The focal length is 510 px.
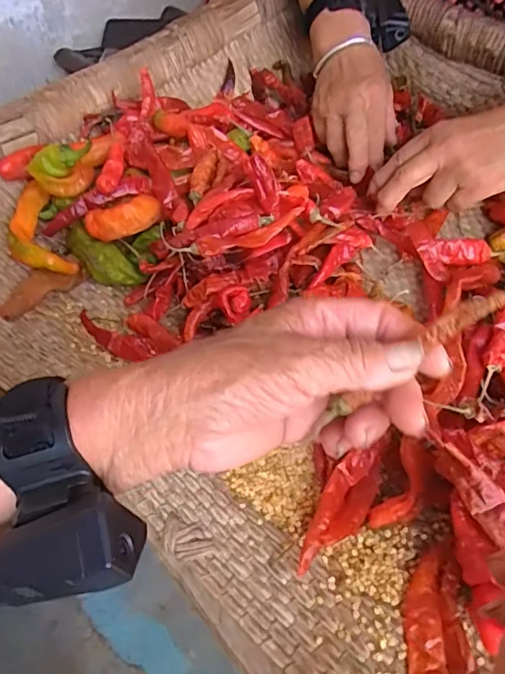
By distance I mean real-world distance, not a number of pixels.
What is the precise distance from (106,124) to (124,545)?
1.256 ft

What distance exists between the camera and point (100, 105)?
0.466 meters

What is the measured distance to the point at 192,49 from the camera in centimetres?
50.8

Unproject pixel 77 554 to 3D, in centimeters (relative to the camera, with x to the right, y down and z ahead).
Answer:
(-6.8, 8.4, 19.8)

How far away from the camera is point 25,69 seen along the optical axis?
2.587 ft

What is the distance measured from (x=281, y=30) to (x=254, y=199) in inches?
11.23

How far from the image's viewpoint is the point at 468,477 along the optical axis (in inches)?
10.66

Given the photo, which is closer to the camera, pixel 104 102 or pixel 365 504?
pixel 365 504

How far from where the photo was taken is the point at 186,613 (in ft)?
2.116

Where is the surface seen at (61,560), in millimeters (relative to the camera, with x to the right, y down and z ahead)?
(-75, 87, 200)

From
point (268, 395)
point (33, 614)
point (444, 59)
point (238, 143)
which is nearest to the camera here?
point (268, 395)

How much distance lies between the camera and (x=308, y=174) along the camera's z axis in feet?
1.532

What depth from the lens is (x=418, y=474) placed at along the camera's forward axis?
31.9cm

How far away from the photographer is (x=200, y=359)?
21.0 cm

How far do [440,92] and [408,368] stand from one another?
46.4 cm

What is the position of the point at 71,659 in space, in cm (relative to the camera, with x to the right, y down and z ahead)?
(-21.6, 38.5, 61.1)

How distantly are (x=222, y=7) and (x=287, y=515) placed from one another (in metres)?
0.481

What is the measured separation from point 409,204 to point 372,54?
138 mm

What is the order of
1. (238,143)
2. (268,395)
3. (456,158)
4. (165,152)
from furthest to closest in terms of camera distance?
(238,143)
(165,152)
(456,158)
(268,395)

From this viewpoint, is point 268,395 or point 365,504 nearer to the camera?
point 268,395

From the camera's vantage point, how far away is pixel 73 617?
0.633 metres

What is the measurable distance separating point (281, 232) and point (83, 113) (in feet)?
0.728

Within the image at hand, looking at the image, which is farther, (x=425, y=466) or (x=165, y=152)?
(x=165, y=152)
